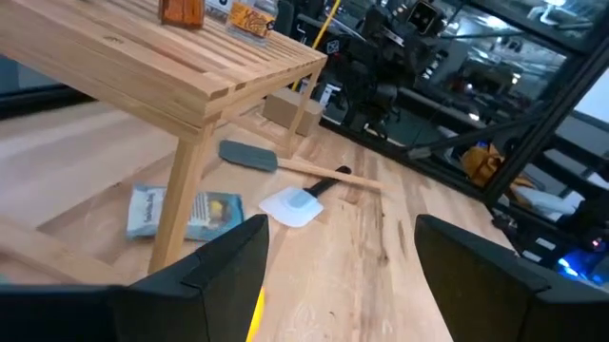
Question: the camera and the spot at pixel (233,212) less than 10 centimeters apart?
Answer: No

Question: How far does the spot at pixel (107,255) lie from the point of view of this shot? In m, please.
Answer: Approx. 0.236 meters

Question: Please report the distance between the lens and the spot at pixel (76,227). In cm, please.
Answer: Approx. 24.7 centimeters

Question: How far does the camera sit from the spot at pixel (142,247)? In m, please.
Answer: Approx. 0.256 meters

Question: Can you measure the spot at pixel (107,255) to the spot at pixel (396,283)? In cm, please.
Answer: Approx. 28.6 centimeters

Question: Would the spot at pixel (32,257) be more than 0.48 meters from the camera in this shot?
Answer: No

